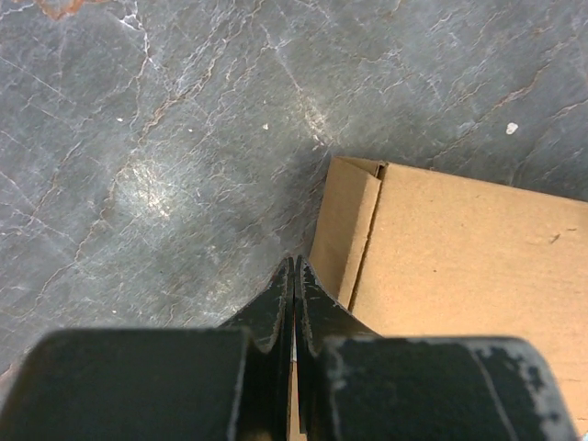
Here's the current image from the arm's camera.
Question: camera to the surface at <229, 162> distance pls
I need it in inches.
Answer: 6.6

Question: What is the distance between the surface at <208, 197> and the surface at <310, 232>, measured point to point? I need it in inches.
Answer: 2.1

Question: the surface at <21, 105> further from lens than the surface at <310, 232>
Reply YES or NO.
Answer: NO

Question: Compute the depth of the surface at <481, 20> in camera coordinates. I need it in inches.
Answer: 6.9

